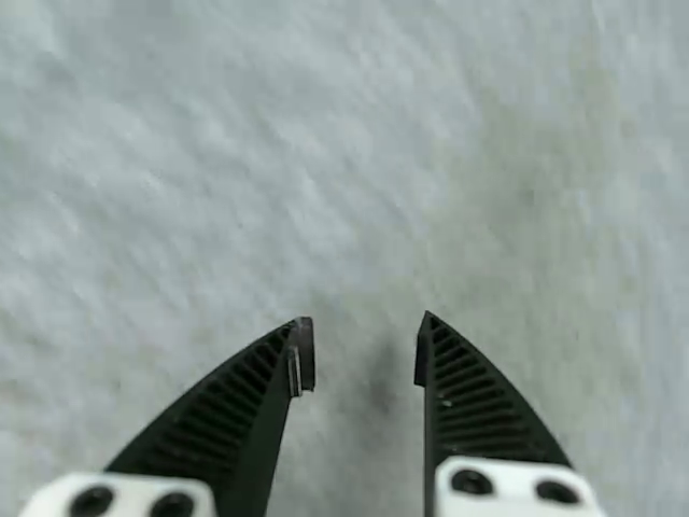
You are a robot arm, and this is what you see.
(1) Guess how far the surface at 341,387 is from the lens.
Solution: 14.8cm
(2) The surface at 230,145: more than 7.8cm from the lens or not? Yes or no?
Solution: Yes
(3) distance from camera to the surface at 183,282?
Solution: 13.0cm
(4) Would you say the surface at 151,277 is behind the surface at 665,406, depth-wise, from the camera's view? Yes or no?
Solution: No
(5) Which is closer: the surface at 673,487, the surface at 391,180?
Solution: The surface at 391,180
